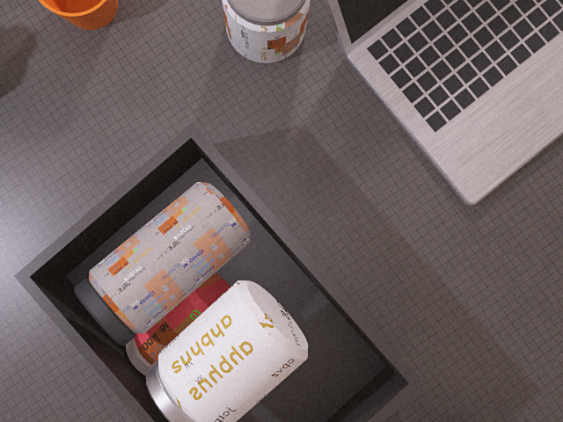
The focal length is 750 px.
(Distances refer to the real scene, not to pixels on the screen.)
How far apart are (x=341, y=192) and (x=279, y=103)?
0.369 ft

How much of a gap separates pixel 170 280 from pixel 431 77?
13.78 inches

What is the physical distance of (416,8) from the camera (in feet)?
2.531

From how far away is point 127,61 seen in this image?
0.772 meters

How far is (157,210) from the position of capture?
75.7 centimetres

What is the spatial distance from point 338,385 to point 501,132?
306mm

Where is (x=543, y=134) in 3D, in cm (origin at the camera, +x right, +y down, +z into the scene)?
(26.8, -7.9, 76.4)

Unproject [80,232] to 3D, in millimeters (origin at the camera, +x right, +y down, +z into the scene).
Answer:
(-172, 18, 637)

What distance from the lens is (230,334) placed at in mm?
584

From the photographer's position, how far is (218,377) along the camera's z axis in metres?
0.584

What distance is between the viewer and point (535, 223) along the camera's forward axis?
2.521 feet

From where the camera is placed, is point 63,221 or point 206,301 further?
point 63,221

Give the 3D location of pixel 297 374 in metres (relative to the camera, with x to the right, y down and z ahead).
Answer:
(0.016, 0.163, 0.747)

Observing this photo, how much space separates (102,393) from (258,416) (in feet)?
0.515

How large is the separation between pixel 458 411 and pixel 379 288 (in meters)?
0.146

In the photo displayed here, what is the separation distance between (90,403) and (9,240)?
0.184m

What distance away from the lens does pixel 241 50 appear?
0.753 m

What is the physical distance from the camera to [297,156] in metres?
0.768

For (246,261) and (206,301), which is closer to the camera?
(206,301)

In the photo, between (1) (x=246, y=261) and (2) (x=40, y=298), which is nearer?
(2) (x=40, y=298)

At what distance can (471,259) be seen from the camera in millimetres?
764
